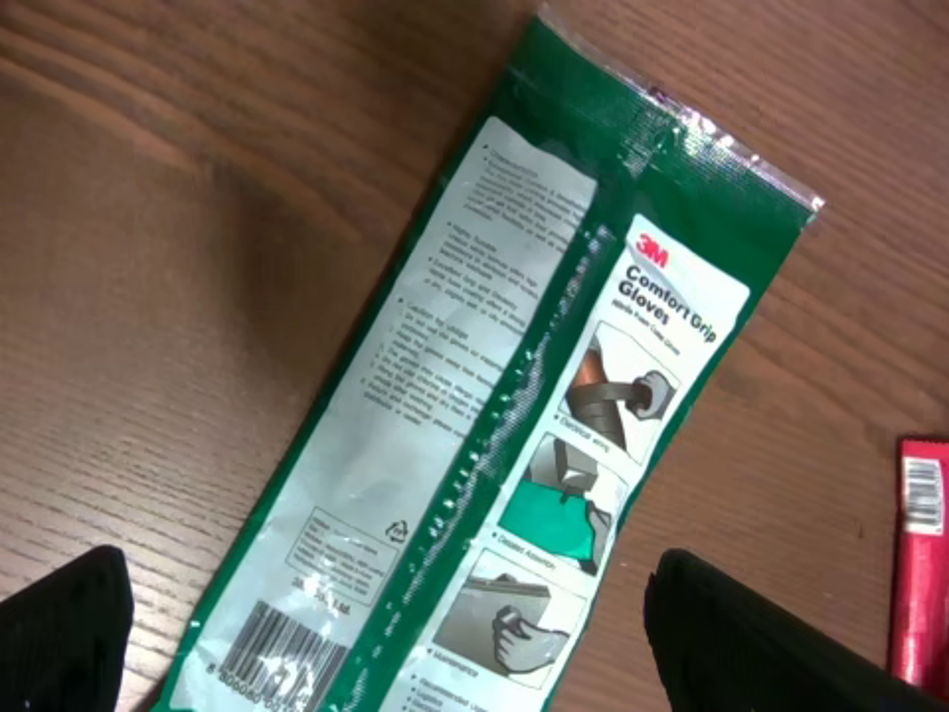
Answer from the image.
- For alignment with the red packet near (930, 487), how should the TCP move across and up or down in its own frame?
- The alignment correction needed for the red packet near (930, 487) in the gripper frame is 0.249 m right and 0.109 m down.
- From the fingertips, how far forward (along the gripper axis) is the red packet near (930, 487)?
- Moving straight along its axis, the tool tip reaches the level of the red packet near (930, 487) after 0.164 m.
